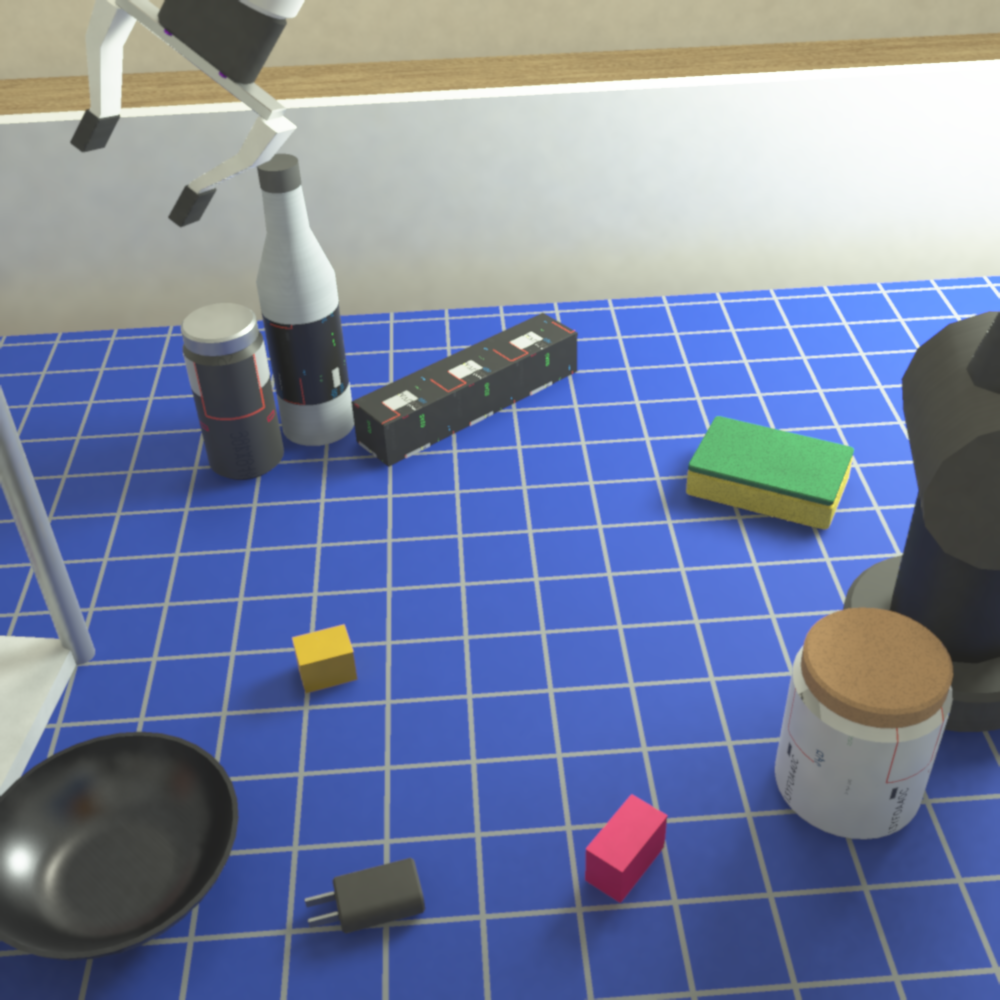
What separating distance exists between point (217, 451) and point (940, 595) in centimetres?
53.5

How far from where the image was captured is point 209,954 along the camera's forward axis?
631 millimetres

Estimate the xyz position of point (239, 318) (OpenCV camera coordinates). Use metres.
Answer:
(-0.192, -0.134, 0.881)

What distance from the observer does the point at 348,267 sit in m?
1.178

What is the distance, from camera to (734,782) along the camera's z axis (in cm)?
70.6

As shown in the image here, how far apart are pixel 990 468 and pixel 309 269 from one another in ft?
1.654

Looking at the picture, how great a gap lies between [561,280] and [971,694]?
63.7cm

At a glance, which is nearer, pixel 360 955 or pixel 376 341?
pixel 360 955

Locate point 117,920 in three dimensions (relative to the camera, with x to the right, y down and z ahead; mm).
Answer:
(-206, 227, 644)

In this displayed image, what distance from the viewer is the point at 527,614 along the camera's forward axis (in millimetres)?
819

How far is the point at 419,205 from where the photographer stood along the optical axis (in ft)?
3.744

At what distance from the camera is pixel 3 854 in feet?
2.154

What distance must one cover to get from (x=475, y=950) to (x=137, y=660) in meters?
0.313

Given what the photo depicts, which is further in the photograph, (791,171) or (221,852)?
(791,171)

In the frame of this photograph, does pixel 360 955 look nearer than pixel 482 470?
Yes

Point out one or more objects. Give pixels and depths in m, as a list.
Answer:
- charger (372,896): 0.636 m
- box (464,388): 0.964 m

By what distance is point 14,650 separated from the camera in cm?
78.8

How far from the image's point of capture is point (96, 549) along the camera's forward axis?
88.6 centimetres
